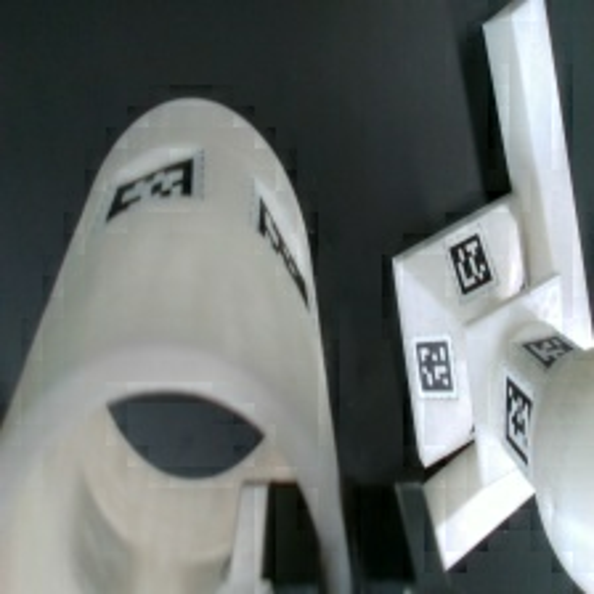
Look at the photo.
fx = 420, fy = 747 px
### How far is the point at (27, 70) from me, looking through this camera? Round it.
24 centimetres

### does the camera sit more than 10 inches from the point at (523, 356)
No

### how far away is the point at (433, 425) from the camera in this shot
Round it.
29 centimetres

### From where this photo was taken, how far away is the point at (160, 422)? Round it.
27 centimetres

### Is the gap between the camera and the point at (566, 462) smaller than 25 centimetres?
Yes

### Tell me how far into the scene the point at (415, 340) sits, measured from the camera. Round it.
28 centimetres

